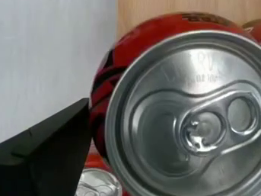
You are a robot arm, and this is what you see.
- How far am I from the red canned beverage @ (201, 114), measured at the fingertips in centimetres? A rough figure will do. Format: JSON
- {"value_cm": 4}
